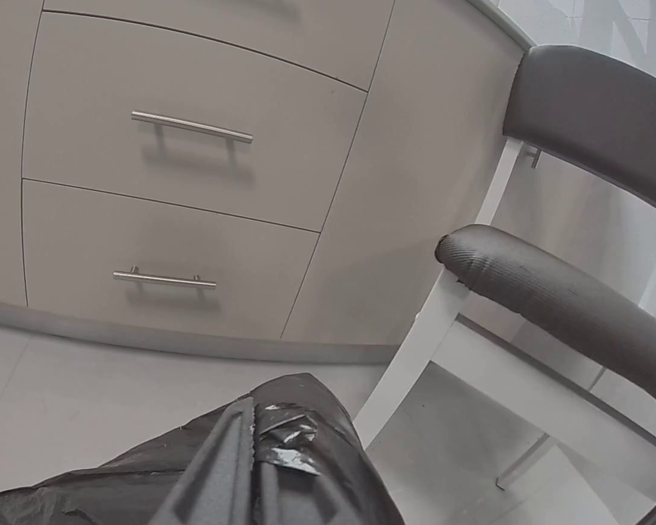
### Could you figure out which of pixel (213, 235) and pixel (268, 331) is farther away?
pixel (268, 331)

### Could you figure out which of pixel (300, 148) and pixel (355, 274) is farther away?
pixel (355, 274)

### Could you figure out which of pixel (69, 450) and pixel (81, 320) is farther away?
pixel (81, 320)

